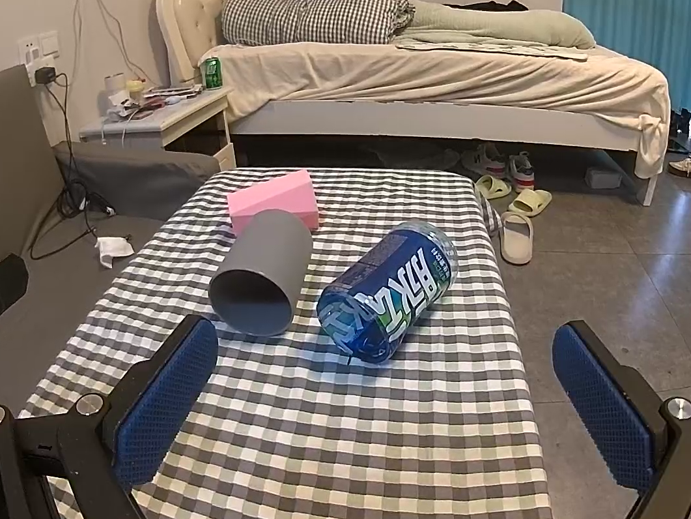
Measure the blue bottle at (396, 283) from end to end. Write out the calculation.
Real size ≈ 12.2 cm
Edge pixels: (336, 343), (445, 235)
Apparent size = √((445 - 336)² + (343 - 235)²) = 153 px
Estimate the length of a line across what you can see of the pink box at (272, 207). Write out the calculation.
Real size ≈ 9.4 cm
Edge pixels: (231, 217), (315, 198)
Apparent size = √((315 - 231)² + (217 - 198)²) = 86 px
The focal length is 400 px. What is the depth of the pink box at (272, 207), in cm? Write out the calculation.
Distance = focal length × real size / apparent size = 400 × 9.4 / 86 = 43.7 cm
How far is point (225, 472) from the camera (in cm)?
19.4
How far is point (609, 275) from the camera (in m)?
1.140
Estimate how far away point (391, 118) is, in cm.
148.4
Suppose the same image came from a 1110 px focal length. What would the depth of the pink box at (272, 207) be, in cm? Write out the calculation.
Distance = focal length × real size / apparent size = 1110 × 9.4 / 86 = 121.3 cm
